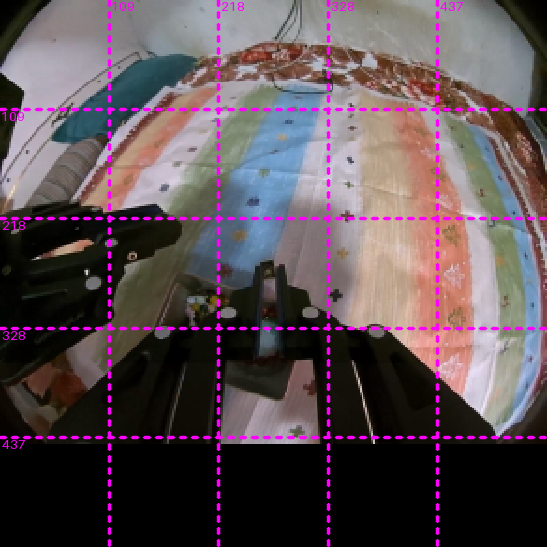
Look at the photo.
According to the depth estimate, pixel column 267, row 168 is 14.0 inches from the camera.
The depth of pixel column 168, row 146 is 17.5 inches.
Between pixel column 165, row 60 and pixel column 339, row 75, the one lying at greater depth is pixel column 165, row 60.
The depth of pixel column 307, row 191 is 12.5 inches.
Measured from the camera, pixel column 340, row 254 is 10.2 inches away.
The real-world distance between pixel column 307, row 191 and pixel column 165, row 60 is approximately 37.2 inches.
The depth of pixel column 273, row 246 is 11.0 inches.
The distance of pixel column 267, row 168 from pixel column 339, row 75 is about 19.9 inches.
